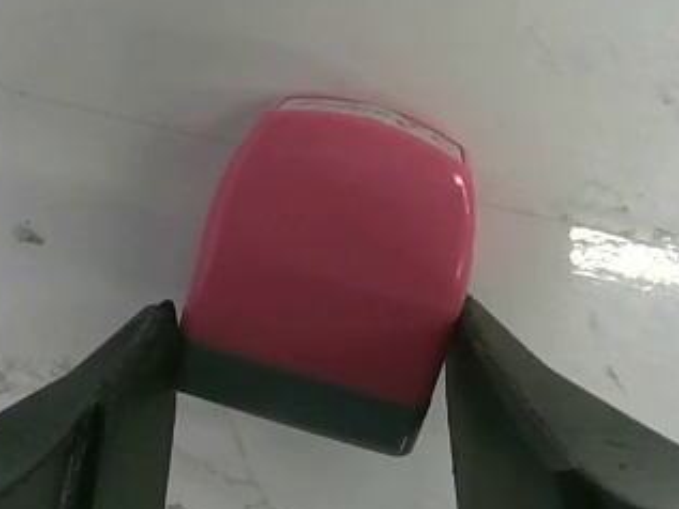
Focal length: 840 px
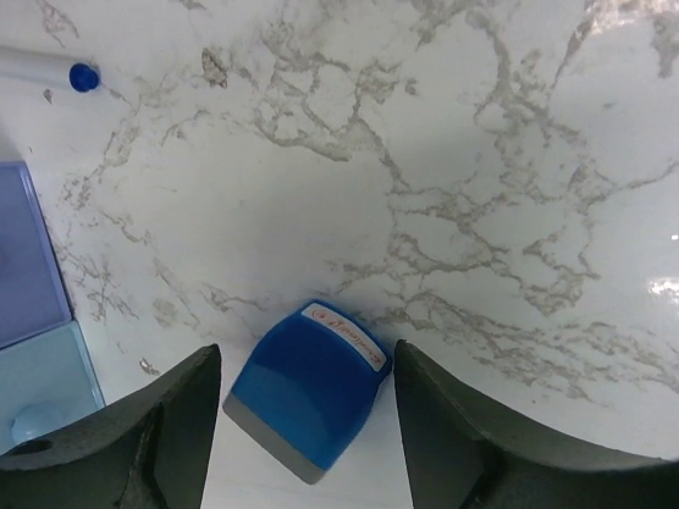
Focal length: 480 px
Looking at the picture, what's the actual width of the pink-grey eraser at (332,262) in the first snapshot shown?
about 4.2 cm
